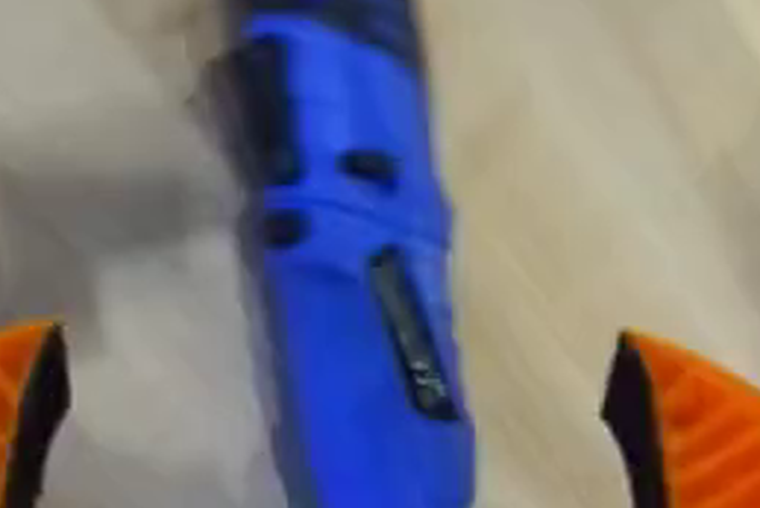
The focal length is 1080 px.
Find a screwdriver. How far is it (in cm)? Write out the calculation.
Pixel: (327, 48)
Edge pixels: (257, 232), (446, 205)
Size in the image = sqrt((446 - 257)^2 + (232 - 205)^2) = 191 px
Actual size ≈ 4.8 cm
Distance from the camera = focal length * actual size / size in the image = 1080 * 4.8 / 191 = 27.1 cm
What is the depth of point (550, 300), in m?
0.353
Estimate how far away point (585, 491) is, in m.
0.373
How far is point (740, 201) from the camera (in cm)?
40.3
